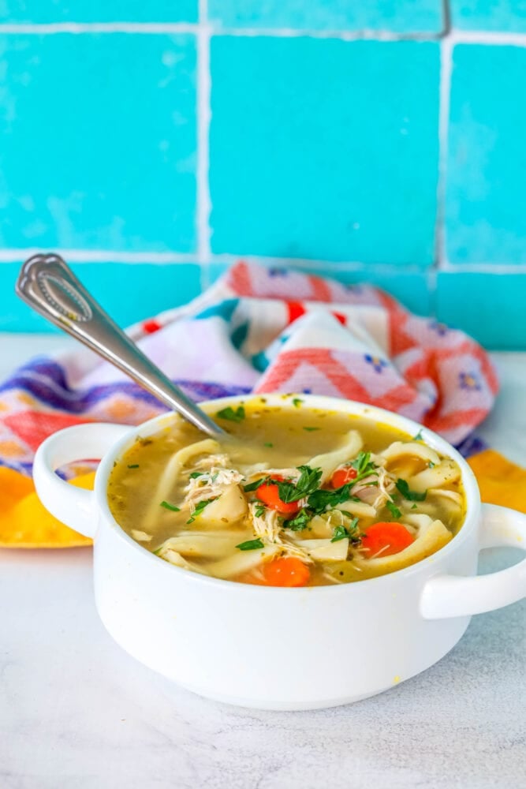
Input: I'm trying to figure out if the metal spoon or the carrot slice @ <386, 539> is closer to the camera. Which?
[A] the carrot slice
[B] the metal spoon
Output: A
